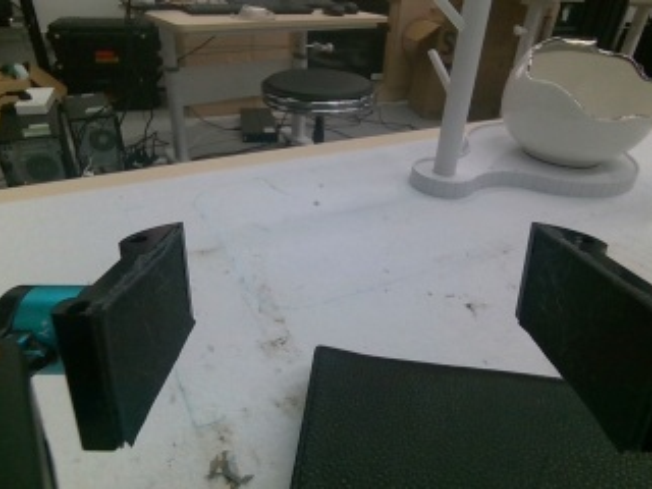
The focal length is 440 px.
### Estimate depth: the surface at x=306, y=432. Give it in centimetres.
It's roughly 17.5 centimetres from the lens.

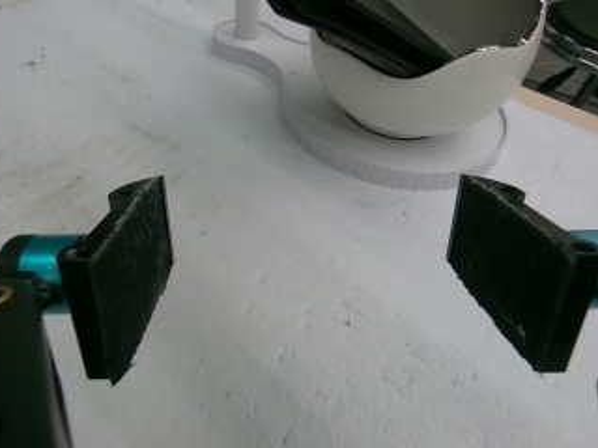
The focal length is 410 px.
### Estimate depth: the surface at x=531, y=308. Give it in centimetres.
It's roughly 8.5 centimetres from the lens.

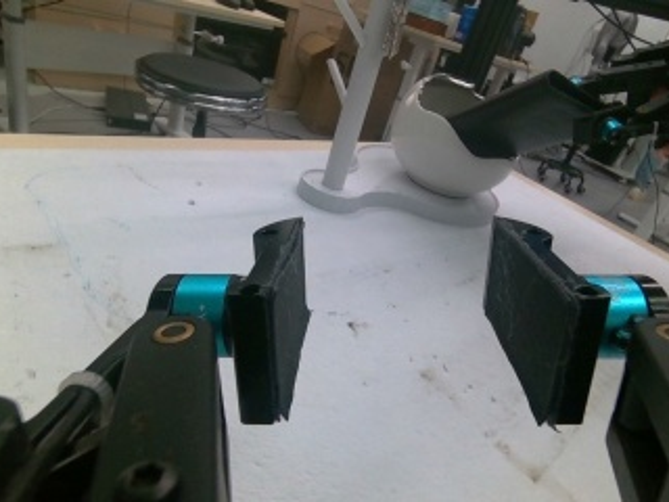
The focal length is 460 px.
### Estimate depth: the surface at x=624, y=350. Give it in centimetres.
It's roughly 7.7 centimetres from the lens.

